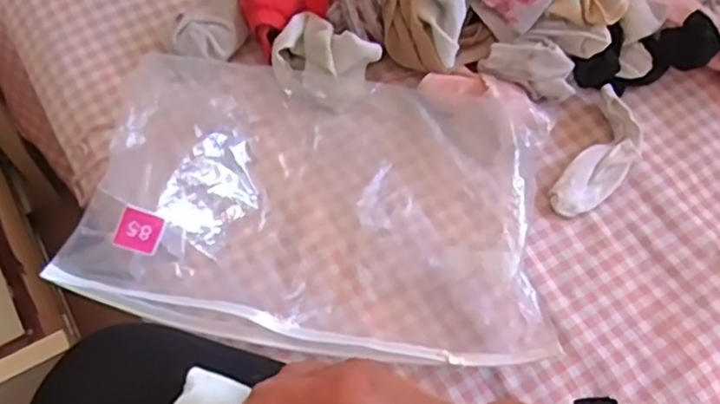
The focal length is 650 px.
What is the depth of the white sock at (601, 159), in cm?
56.5
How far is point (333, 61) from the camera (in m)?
0.55
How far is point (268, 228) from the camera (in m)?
0.49
